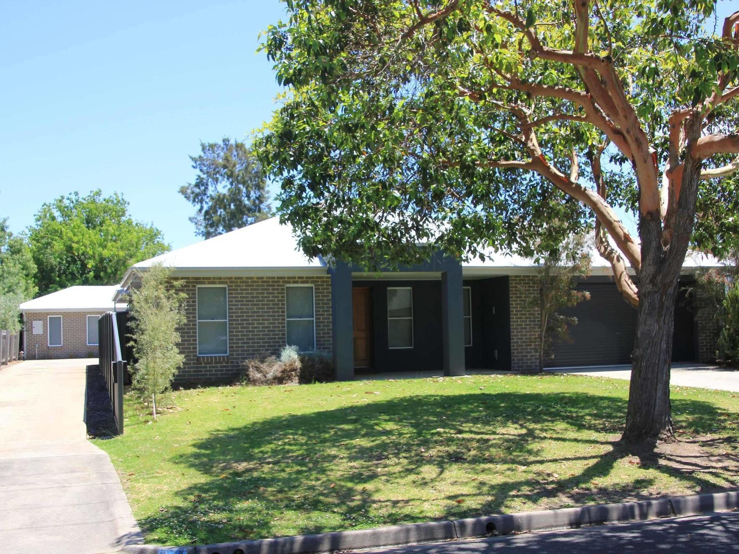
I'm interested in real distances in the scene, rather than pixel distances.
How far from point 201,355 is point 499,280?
852cm

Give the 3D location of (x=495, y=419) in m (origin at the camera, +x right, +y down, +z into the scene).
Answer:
(2.03, 2.30, 11.49)

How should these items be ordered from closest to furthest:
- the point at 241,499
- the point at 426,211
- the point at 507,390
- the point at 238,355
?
the point at 241,499 < the point at 426,211 < the point at 507,390 < the point at 238,355

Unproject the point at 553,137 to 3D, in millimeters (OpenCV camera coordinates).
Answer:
(3258, -2470, 12622)

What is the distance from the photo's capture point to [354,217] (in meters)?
10.7

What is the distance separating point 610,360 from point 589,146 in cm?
1052

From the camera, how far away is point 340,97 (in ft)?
33.9

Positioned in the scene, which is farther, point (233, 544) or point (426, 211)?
point (426, 211)

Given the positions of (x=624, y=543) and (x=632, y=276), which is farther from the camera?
(x=632, y=276)

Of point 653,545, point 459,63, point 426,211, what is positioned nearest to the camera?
point 653,545

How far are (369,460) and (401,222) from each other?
398 cm

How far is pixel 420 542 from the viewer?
6.47 m

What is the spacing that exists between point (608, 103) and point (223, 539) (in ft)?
23.7

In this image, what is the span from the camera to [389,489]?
7.77 meters

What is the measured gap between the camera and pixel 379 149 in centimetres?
1016

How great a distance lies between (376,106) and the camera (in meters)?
9.75

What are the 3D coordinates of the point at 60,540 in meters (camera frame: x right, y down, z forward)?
(-2.82, 2.41, 6.45)

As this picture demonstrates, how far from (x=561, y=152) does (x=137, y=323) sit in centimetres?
882

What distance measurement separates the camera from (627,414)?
30.9 feet

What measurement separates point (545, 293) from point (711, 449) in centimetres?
986

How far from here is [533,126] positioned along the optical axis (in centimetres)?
1144

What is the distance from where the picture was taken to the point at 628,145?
9757mm

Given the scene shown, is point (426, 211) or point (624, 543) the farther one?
point (426, 211)
